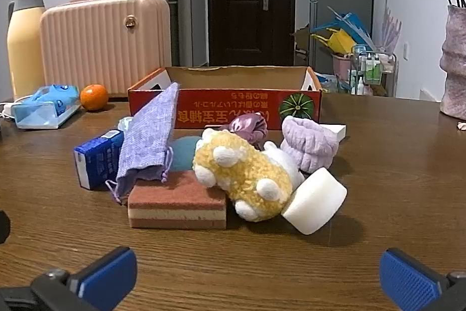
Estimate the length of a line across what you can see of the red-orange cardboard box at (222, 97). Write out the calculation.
True size ≈ 31.9 cm
Endpoints: (128, 97), (321, 98)
Size in pixels = sqrt((321 - 128)^2 + (98 - 97)^2) = 193 px
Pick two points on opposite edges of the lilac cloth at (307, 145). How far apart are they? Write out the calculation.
True size ≈ 7.5 cm
Endpoints: (282, 131), (332, 160)
Size in pixels = sqrt((332 - 282)^2 + (160 - 131)^2) = 58 px
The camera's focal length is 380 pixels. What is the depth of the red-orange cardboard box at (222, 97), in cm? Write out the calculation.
Depth = focal length * true size / size in pixels = 380 * 31.9 / 193 = 62.8 cm
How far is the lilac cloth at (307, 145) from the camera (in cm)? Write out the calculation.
Depth = focal length * true size / size in pixels = 380 * 7.5 / 58 = 49.1 cm
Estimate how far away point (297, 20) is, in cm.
466.5
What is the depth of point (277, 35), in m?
4.78
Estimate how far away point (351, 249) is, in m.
0.33
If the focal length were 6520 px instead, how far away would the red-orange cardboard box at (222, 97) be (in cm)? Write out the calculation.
Depth = focal length * true size / size in pixels = 6520 * 31.9 / 193 = 1077.7 cm
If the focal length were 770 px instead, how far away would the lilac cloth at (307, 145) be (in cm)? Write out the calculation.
Depth = focal length * true size / size in pixels = 770 * 7.5 / 58 = 99.6 cm
